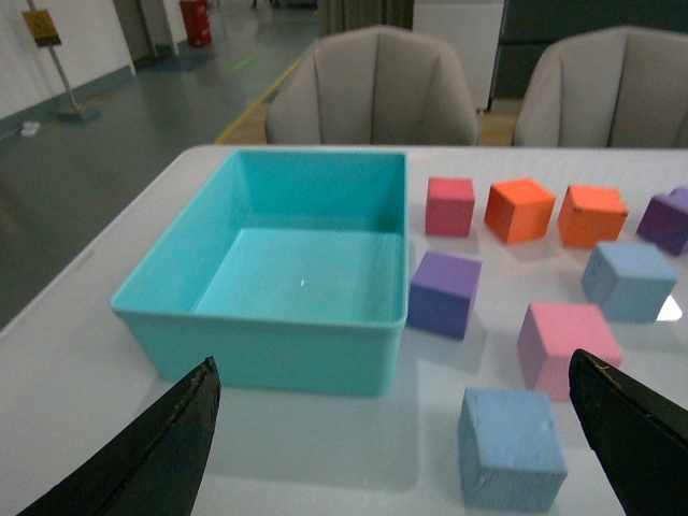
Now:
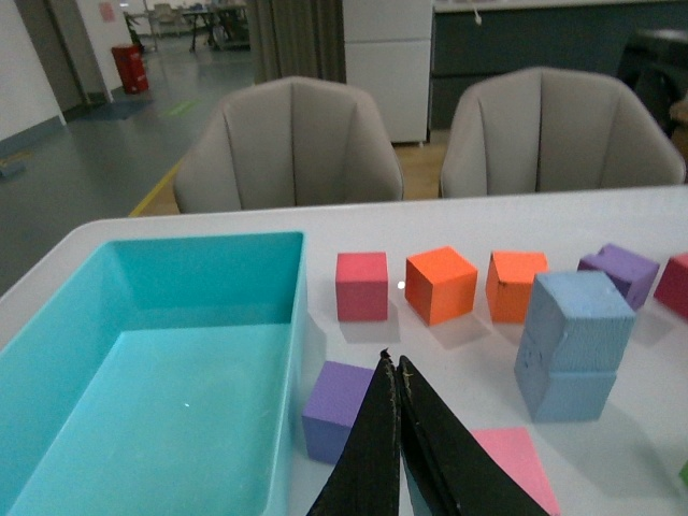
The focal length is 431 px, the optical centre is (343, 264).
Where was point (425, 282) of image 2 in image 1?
[506, 205]
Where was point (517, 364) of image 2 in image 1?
[586, 274]
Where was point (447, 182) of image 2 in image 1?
[521, 133]
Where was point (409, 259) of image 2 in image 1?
[492, 186]
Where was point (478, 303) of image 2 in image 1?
[551, 229]
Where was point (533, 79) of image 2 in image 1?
[619, 37]
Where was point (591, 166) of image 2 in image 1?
[668, 128]
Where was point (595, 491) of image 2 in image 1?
[646, 368]
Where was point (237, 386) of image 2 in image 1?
[342, 274]
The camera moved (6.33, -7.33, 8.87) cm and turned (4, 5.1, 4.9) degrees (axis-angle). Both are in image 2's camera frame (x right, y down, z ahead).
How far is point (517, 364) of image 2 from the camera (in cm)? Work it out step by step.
Match in image 1: (586, 274)
Lens distortion: small
Corrected for the turn = (586, 274) rotated by (-4, -5.1, -4.9) degrees = (539, 285)
Shift in y = 285 - 364 = -79 px
Pixels from centre = 285 - 264 = 21 px
Depth = (focal length * move down - pixels from centre * move ahead) / shift = (431 * (-7.33) - 21 * 8.87) / (-79) = (-3159.23 - 186.27) / (-79) = -3345.5 / (-79) = 42.3 cm
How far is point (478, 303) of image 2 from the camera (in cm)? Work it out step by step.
Match in image 1: (551, 229)
Lens distortion: small
Corrected for the turn = (551, 229) rotated by (-4, -5.1, -4.9) degrees = (502, 245)
Shift in y = 245 - 303 = -58 px
Pixels from centre = 245 - 264 = -19 px
Depth = (focal length * move down - pixels from centre * move ahead) / shift = (431 * (-7.33) - (-19) * 8.87) / (-58) = (-3159.23 - (-168.53)) / (-58) = -2990.7 / (-58) = 51.6 cm
